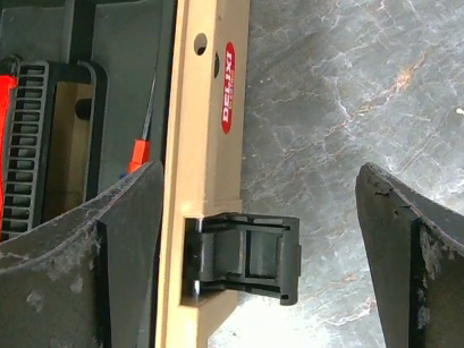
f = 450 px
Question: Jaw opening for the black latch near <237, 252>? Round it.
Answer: Around 0.05 meters

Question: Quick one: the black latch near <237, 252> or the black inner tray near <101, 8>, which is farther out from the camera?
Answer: The black inner tray

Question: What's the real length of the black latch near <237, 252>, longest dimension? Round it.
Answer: Around 0.07 meters

